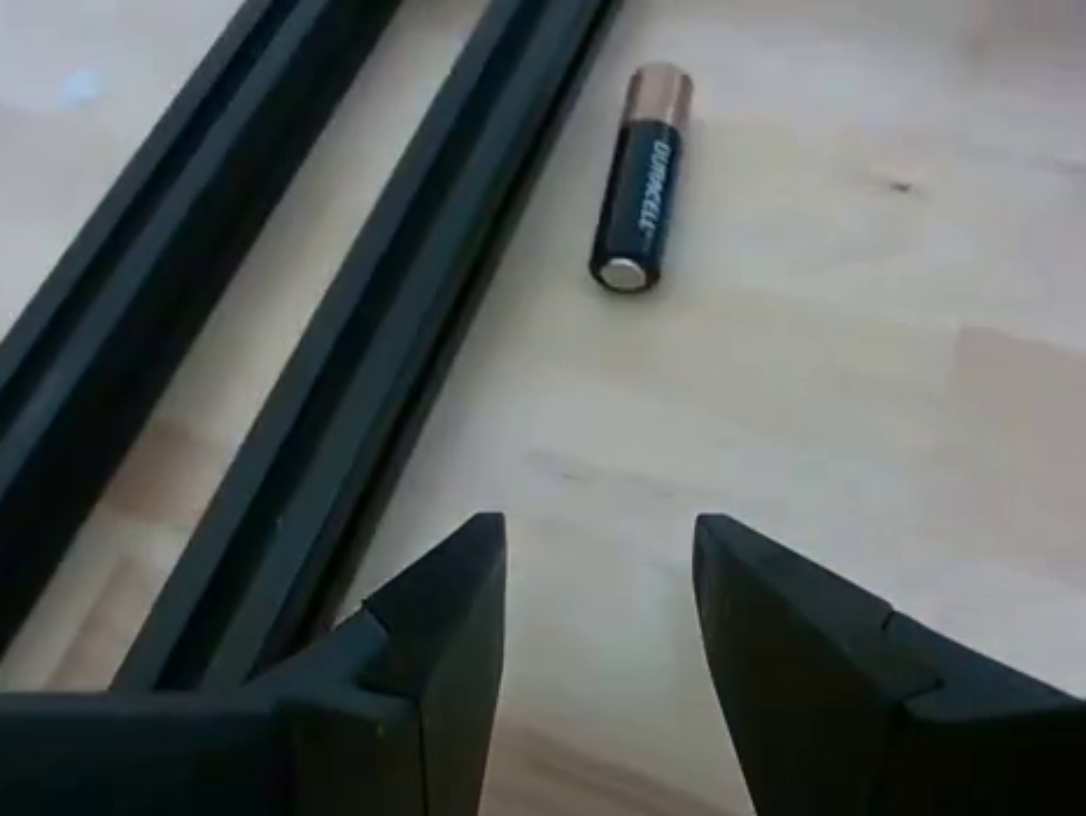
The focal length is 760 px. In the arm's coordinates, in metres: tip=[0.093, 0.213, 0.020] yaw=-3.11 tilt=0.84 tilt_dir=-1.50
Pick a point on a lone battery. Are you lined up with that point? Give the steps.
Lone battery: pixel (630, 178)
Going straight down, the gripper lands at: (598, 599)
Gap right in the image ≈ 0.009 m
Gap up in the image ≈ 0.079 m
Image right, in the arm's axes = (cos(yaw), sin(yaw)) = (cos(-3.11), sin(-3.11)) = (-1.000, -0.032)
Image up, in the arm's axes = (-sin(yaw), cos(yaw)) = (0.032, -1.000)
Move = gap right * image right + gap up * image up = 0.009 * (-1.000, -0.032) + 0.079 * (0.032, -1.000) = (-0.006, -0.079) m
Goal = tip + move = (0.093, 0.213) + (-0.006, -0.079) = (0.087, 0.134) m
Length of the move = sqrt((-0.006)^2 + (-0.079)^2) = 0.079 m
Lined up (within 0.02 m)? 0.079 >= 0.02, so no
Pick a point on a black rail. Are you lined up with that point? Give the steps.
Black rail: pixel (339, 350)
Going straight down, the gripper lands at: (598, 599)
Gap right in the image ≈ -0.045 m
Gap up in the image ≈ 0.041 m
Image right, in the arm's axes = (cos(yaw), sin(yaw)) = (cos(-3.11), sin(-3.11)) = (-1.000, -0.032)
Image up, in the arm's axes = (-sin(yaw), cos(yaw)) = (0.032, -1.000)
Move = gap right * image right + gap up * image up = -0.045 * (-1.000, -0.032) + 0.041 * (0.032, -1.000) = (0.046, -0.040) m
Goal = tip + move = (0.093, 0.213) + (0.046, -0.040) = (0.139, 0.173) m
Length of the move = sqrt(0.046^2 + (-0.040)^2) = 0.061 m
Lined up (within 0.02 m)? 0.061 >= 0.02, so no
